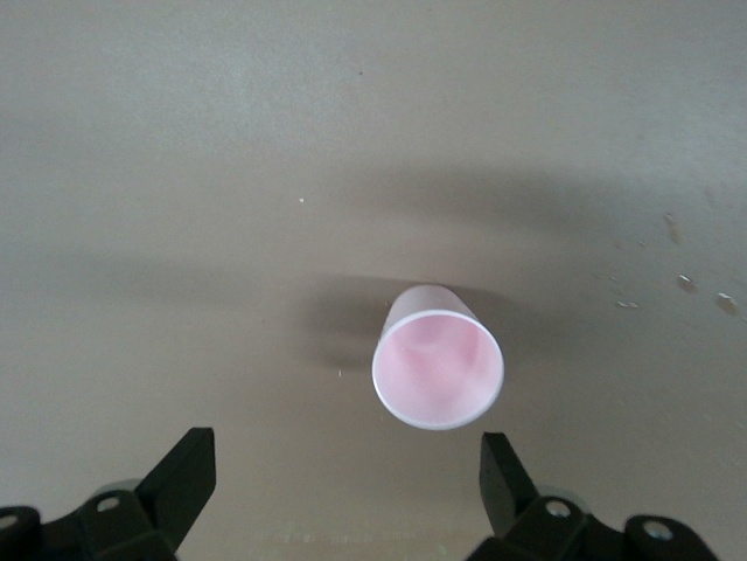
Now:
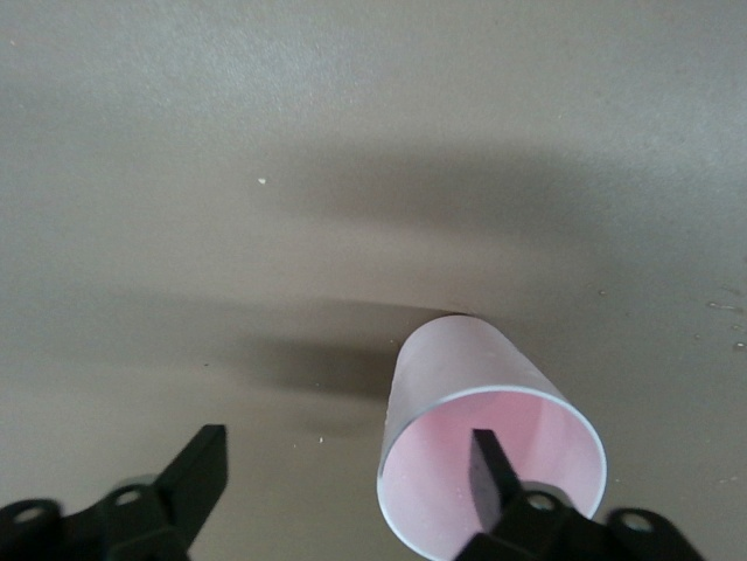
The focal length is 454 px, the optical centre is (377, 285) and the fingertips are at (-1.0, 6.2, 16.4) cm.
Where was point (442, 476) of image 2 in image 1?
[408, 370]
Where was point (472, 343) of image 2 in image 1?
[432, 297]
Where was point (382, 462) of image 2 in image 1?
[372, 361]
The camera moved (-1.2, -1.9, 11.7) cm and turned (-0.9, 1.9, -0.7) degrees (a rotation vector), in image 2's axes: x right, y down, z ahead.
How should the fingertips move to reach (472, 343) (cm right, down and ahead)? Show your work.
In image 1: (432, 297)
Lens distortion: small
With the camera's turn undone = (432, 297) rotated by (0.9, -1.9, 0.7) degrees = (417, 290)
Parallax in x = 417 - 472 = -55 px
Pixels from centre = 417 - 377 = 40 px
Depth = (focal length × move right - pixels from centre × move ahead) / parallax = (454 × (-1.2) - 40 × 11.7) / (-55) = (-544.8 - 468) / (-55) = -1012.8 / (-55) = 18.4 cm
Right of the camera = (x - centre x) × depth / focal length = (472 - 377) × 18.4 / 454 = 3.9 cm
Down from the camera = (y - centre y) × depth / focal length = (343 - 285) × 18.4 / 454 = 2.4 cm
From the fingertips = (right, down, depth) - fingertips = (3.9, 2.4, 18.4) - (-1.0, 6.2, 16.4) = (4.9, -3.8, 2.0) cm
Is that point where the fingertips would close? no
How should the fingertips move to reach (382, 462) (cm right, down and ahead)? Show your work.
In image 1: (372, 361)
Lens distortion: small
With the camera's turn undone = (372, 361) rotated by (0.9, -1.9, 0.7) degrees = (356, 354)
Parallax in y = 354 - 462 = -108 px
Pixels from centre = 354 - 285 = 69 px
Depth = (focal length × move down - pixels from centre × move ahead) / parallax = (454 × (-1.9) - 69 × 11.7) / (-108) = (-862.6 - 807.3) / (-108) = -1669.9 / (-108) = 15.5 cm
Right of the camera = (x - centre x) × depth / focal length = (382 - 377) × 15.5 / 454 = 0.2 cm
Down from the camera = (y - centre y) × depth / focal length = (462 - 285) × 15.5 / 454 = 6.0 cm
From the fingertips = (right, down, depth) - fingertips = (0.2, 6.0, 15.5) - (-1.0, 6.2, 16.4) = (1.2, -0.2, -0.9) cm
Is that point where the fingertips would close? yes
